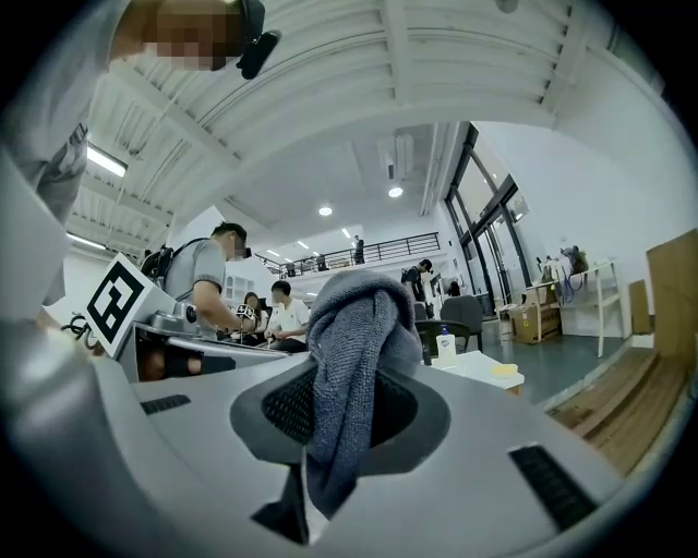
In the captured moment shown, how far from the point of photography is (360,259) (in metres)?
6.57

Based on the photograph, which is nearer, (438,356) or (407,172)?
(438,356)

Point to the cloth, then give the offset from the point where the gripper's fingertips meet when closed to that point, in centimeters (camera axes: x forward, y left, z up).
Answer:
(354,359), offset (-2.6, -1.0, 0.9)

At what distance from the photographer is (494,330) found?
2.23 m

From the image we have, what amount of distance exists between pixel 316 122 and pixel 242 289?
3.91 metres

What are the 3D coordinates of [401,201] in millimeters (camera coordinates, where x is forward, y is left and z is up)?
(6151, -2150, 2964)

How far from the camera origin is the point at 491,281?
3636 millimetres

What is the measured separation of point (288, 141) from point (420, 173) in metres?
5.15

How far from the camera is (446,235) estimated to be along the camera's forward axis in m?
5.52

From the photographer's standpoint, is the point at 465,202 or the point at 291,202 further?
the point at 291,202

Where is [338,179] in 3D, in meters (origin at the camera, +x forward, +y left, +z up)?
(4.849, 0.319, 3.058)

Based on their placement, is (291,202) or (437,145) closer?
(437,145)

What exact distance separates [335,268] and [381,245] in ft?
6.88

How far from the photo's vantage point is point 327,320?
0.317ft

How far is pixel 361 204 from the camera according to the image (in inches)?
241.75

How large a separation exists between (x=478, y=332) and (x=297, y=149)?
2.60 meters

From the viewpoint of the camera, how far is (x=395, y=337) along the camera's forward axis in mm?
100

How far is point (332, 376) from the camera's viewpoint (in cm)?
7.9
